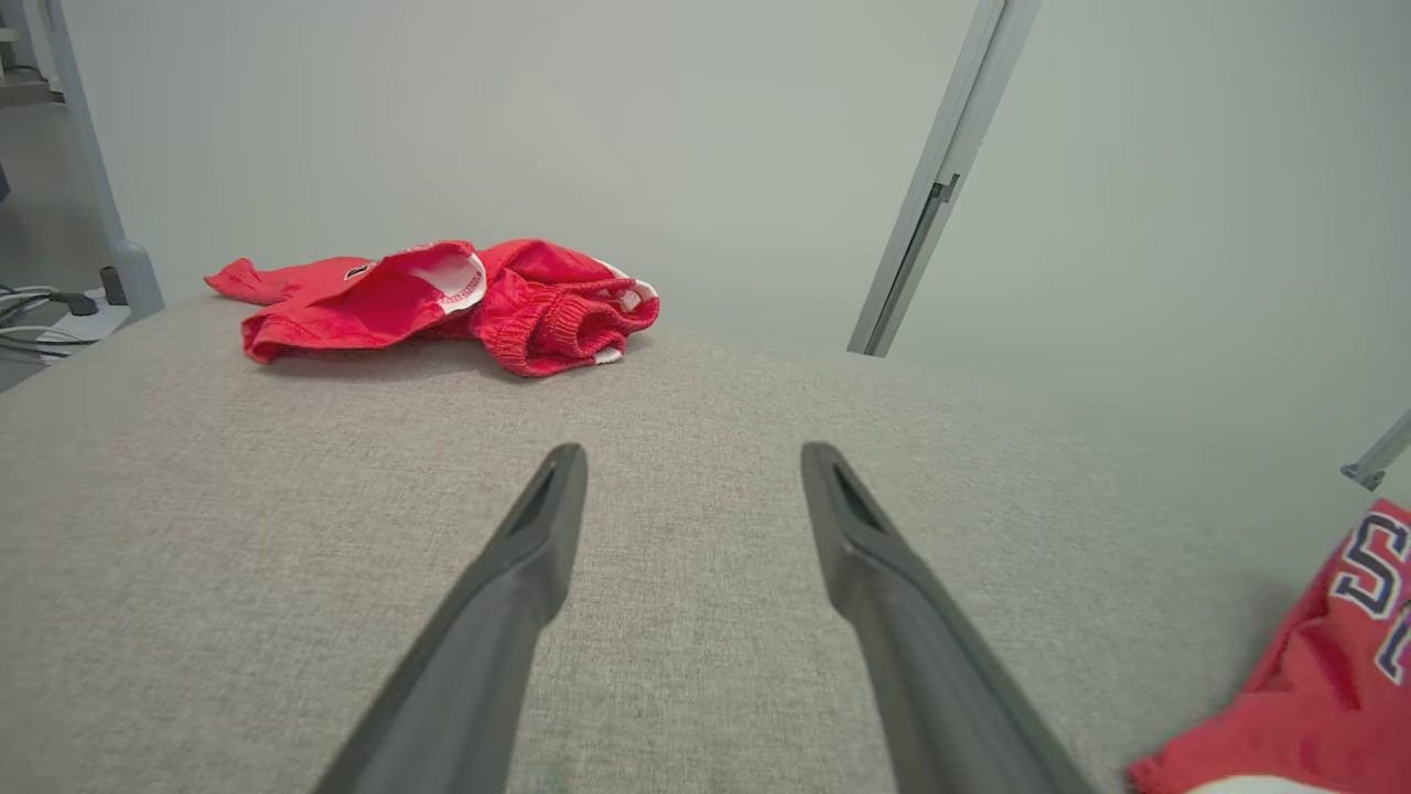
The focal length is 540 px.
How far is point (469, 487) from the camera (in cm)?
23.8
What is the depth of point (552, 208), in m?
0.69
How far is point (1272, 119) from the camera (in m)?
0.66
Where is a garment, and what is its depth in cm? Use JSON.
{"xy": [1275, 723], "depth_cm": 19.0}
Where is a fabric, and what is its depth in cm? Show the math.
Location: (526, 296)
Edge pixels: (264, 308), (658, 308)
Apparent span = 658 − 264 = 394 px
Physical span ≈ 23.9 cm
Depth = focal length × physical span / apparent span = 540 × 23.9 / 394 = 32.8 cm
